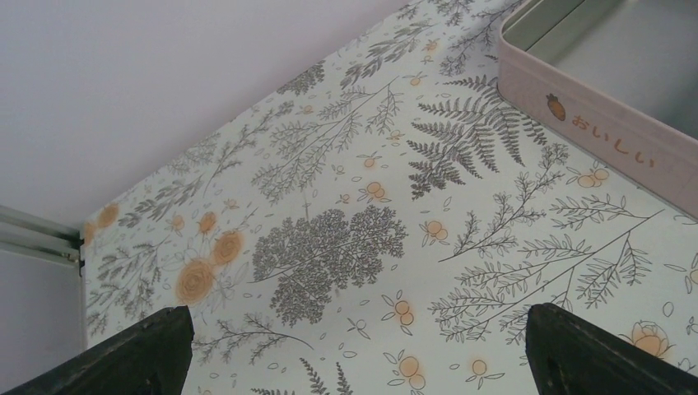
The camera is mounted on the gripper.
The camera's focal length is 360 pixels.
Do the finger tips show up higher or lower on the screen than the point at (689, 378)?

higher

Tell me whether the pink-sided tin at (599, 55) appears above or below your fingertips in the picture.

above

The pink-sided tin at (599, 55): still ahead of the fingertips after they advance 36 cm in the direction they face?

no

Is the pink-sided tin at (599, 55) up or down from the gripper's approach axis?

up

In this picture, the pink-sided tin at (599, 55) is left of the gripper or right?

right

